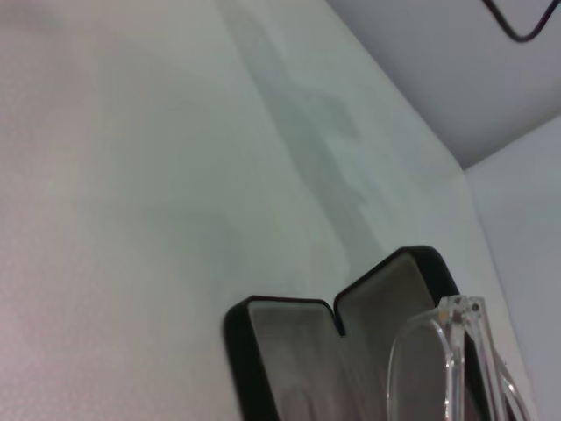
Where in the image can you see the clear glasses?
[429, 355]

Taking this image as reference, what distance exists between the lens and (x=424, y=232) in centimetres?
47.4

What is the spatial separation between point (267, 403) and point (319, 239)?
0.430 ft

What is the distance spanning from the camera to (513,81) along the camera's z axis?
0.603 metres

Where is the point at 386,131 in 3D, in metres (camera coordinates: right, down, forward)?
(0.097, -0.079, 0.518)

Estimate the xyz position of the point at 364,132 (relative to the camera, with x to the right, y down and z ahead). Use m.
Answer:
(0.069, -0.070, 0.469)

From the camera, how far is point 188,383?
191 mm

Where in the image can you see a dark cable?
(521, 38)

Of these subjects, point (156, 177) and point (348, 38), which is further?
point (348, 38)

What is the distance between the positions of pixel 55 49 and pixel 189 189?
7.8 cm

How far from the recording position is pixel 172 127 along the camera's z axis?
10.01 inches

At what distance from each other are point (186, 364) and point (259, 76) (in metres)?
0.220

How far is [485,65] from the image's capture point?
1.944 ft

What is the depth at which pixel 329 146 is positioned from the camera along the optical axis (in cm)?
39.9

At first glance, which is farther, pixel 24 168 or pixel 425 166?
pixel 425 166

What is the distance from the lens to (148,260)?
203mm

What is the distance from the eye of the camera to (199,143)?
0.266m

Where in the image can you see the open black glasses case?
(289, 337)

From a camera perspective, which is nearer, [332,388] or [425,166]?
[332,388]

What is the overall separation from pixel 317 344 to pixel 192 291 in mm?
72
